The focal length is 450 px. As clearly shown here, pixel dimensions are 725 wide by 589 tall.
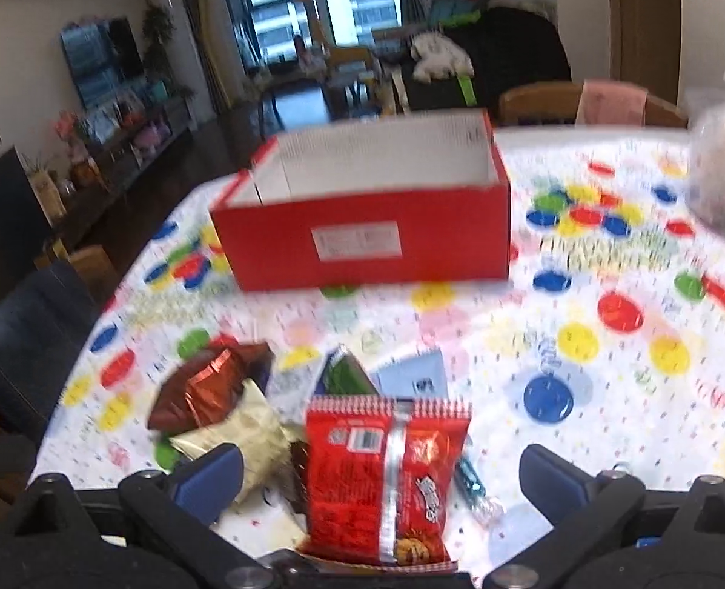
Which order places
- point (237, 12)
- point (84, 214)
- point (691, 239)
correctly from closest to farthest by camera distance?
point (691, 239) → point (84, 214) → point (237, 12)

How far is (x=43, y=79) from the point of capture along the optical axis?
239.5cm

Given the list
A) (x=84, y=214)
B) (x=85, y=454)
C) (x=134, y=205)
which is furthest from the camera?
(x=134, y=205)

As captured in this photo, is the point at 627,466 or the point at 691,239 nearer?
the point at 627,466

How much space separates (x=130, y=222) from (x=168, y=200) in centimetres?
30.0

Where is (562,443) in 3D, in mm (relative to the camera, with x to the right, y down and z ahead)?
(139, 102, 279)

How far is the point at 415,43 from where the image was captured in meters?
1.976

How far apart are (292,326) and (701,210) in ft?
1.693

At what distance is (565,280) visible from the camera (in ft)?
1.339

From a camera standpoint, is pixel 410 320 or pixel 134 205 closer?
pixel 410 320

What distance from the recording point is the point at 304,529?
0.264 m

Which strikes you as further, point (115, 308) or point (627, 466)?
point (115, 308)

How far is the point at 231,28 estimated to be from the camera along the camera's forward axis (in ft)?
13.932

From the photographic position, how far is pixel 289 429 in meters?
0.298

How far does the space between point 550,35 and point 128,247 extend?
100.46 inches

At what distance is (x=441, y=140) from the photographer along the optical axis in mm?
553

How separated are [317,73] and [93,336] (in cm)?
332.3

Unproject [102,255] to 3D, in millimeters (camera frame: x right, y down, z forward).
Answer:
(-461, -80, 704)

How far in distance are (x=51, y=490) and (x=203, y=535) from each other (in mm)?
39

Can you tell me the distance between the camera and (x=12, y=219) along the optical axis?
182.5cm

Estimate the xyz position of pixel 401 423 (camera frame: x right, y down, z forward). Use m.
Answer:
(0.022, 0.075, 0.255)

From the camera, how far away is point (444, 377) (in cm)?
31.9

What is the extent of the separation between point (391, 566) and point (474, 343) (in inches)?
7.97
